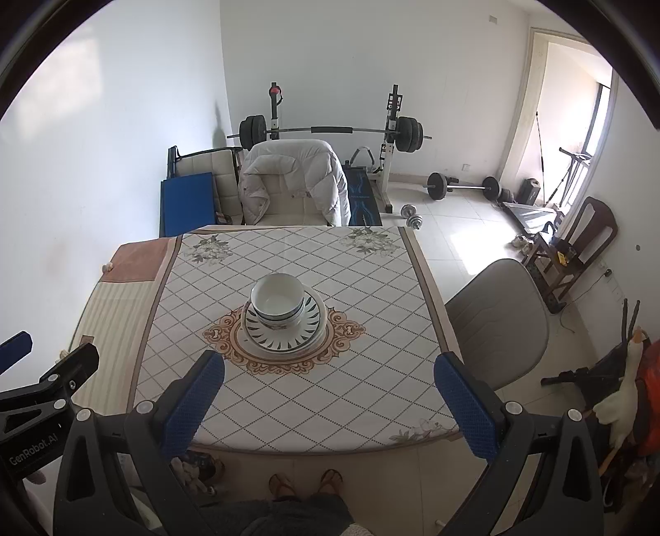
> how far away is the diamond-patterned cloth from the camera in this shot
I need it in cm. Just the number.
50.5
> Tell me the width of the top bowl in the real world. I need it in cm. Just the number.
11.5
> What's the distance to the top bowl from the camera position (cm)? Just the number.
54.6
